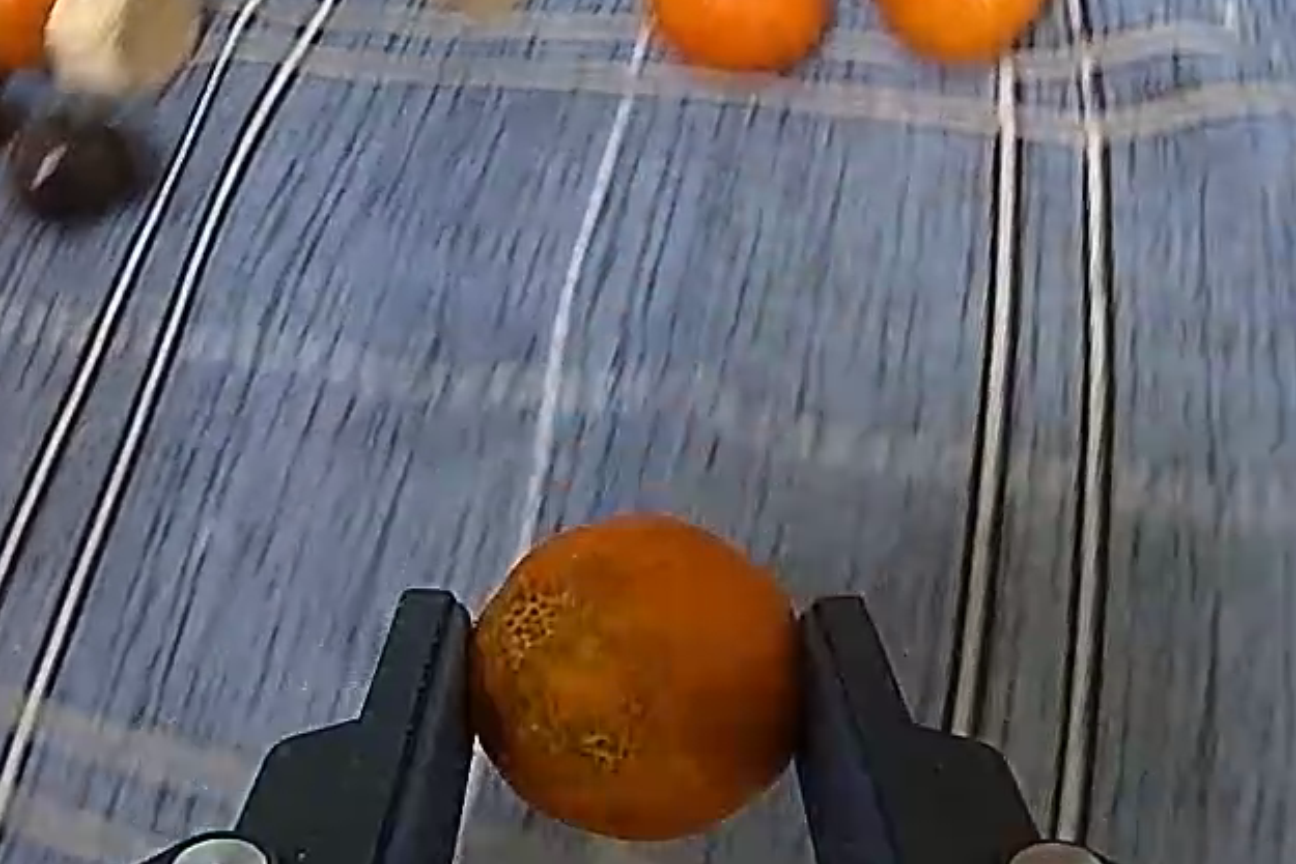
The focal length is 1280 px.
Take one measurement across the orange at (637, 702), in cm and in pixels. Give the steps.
Real size ≈ 3.0 cm
Opposite edges: (637, 514), (637, 842)
Apparent size = 842 − 514 = 328 px
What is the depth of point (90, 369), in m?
0.214
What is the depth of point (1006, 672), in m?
0.160
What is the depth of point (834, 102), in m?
0.228
